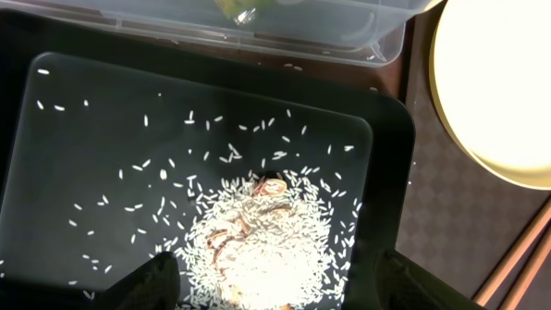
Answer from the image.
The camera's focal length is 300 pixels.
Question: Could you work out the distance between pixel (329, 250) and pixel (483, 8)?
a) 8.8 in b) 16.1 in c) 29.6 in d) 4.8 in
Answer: a)

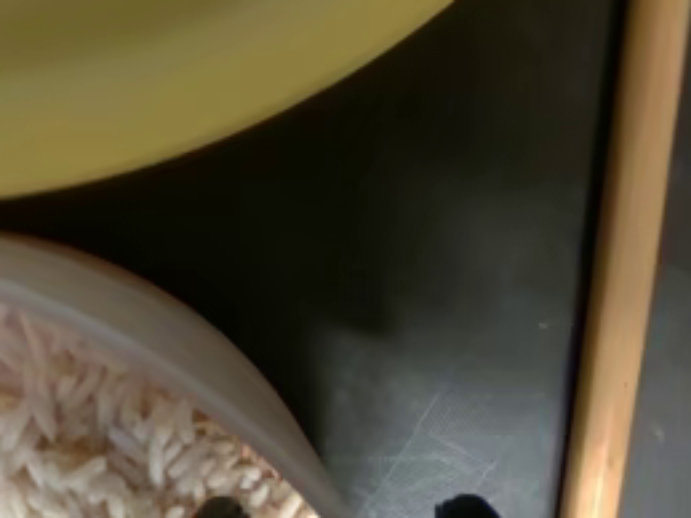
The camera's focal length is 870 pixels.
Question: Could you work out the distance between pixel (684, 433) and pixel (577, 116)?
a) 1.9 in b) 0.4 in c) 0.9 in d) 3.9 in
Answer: a)

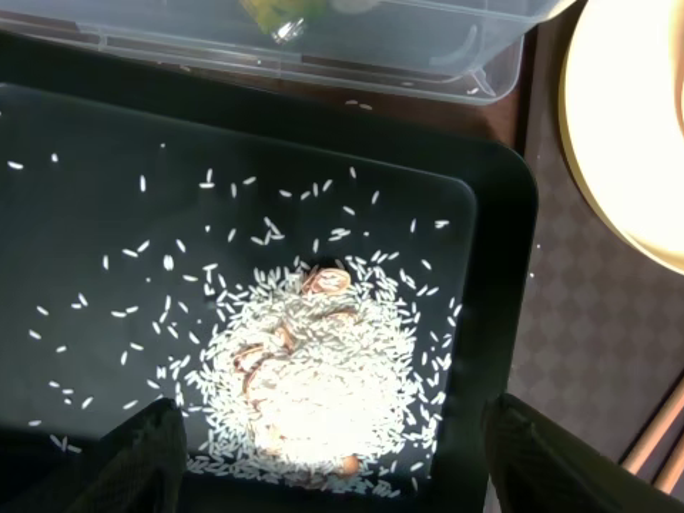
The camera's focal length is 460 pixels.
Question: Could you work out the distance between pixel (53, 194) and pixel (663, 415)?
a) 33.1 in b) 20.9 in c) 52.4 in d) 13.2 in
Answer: d)

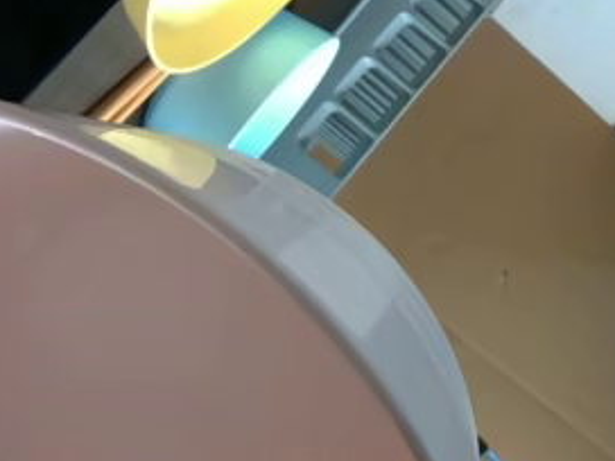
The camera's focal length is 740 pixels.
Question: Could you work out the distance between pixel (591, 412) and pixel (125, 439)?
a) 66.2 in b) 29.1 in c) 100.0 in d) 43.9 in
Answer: d)

